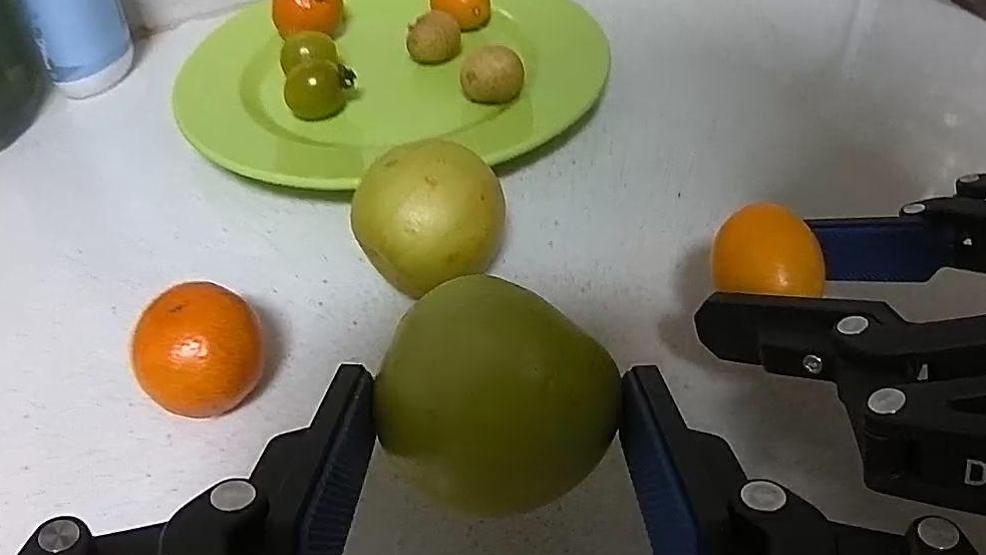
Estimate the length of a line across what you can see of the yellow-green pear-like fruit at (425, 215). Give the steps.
Actual size ~ 4.8 cm
Endpoints: (357, 242), (501, 187)
Apparent size = sqrt((501 - 357)**2 + (242 - 187)**2) = 154 px
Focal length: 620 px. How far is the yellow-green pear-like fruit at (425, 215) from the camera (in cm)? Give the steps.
Depth = focal length * actual size / apparent size = 620 * 4.8 / 154 = 19.3 cm
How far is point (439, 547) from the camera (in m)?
0.15
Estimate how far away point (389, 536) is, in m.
0.15
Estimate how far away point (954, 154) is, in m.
0.28
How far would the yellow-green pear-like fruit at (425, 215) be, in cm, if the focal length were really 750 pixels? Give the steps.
Depth = focal length * actual size / apparent size = 750 * 4.8 / 154 = 23.4 cm
